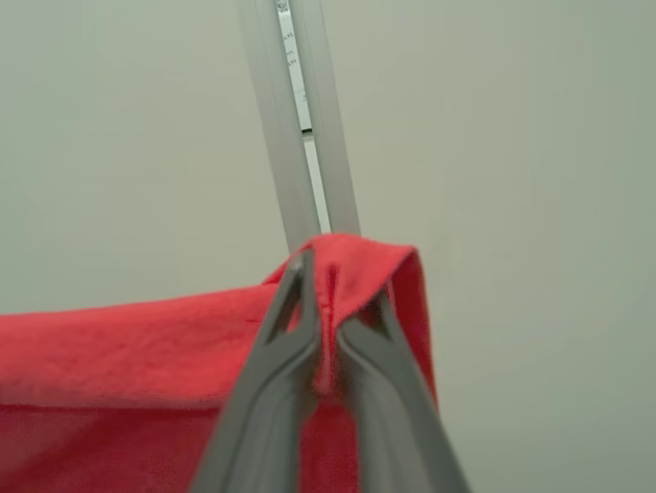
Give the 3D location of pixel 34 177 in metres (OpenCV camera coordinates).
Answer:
(-0.313, -0.074, 0.534)

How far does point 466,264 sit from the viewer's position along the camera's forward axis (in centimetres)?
53.2

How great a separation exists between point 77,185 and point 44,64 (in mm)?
126

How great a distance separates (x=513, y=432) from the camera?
0.56 metres

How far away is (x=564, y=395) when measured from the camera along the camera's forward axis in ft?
1.78

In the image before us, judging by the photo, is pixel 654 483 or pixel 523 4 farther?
pixel 654 483

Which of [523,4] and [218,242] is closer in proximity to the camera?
[523,4]

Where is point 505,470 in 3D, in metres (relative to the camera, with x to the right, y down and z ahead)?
(0.191, 0.240, 0.568)

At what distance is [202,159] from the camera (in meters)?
0.51

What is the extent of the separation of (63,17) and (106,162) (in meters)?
0.15

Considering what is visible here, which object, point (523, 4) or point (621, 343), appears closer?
point (523, 4)

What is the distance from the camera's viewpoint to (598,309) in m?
0.52

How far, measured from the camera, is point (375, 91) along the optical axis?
500mm

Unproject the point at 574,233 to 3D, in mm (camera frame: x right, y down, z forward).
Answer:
(241, -13, 511)

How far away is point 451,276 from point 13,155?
0.48 metres

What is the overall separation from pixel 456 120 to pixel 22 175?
17.99 inches

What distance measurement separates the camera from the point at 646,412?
21.00 inches

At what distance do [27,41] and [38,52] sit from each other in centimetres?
1.6

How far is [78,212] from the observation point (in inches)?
21.26

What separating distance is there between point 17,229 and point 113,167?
14.0cm

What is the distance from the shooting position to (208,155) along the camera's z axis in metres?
0.51
